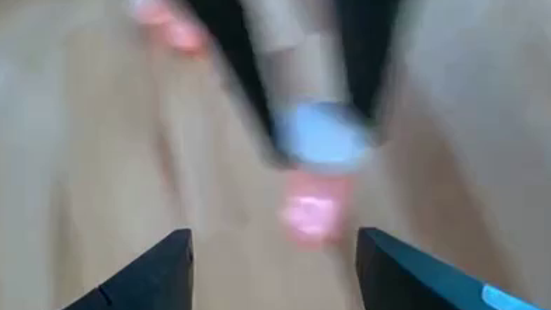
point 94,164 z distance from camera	34.8 centimetres
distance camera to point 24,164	36.9 centimetres
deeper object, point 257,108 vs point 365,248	Point 257,108
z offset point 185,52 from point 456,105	7.2 centimetres
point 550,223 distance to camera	25.1 centimetres
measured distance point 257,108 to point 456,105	19.0 centimetres
